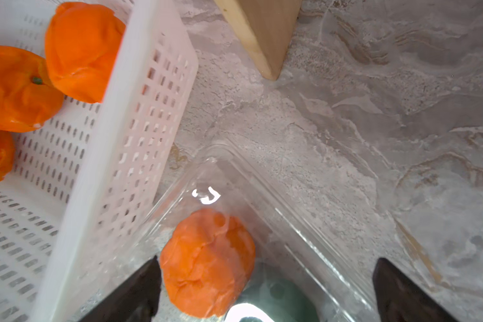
As viewed by the camera, the gripper fingers sit, relative to the bright orange at [85, 30], on the right.
Direction to move the gripper sideways, toward the white basket at [78, 188]: left.
toward the white basket at [78, 188], the camera-relative depth direction for the bright orange at [85, 30]: closer
